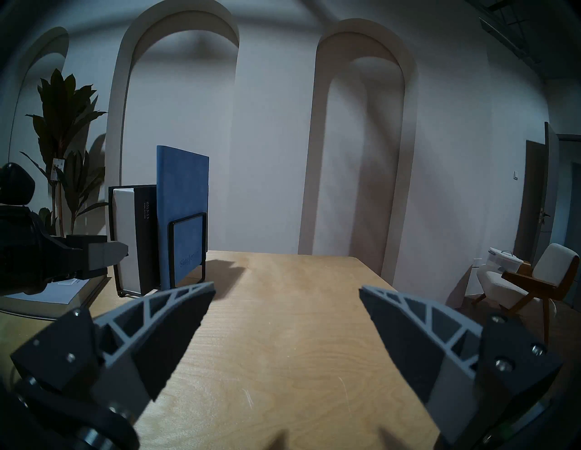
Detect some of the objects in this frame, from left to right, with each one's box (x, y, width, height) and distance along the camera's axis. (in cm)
green potted plant: [56, 149, 52, 85]; 111.6 cm
black book: [109, 185, 51, 111]; 26.0 cm
blue book: [157, 146, 52, 144]; 33.1 cm

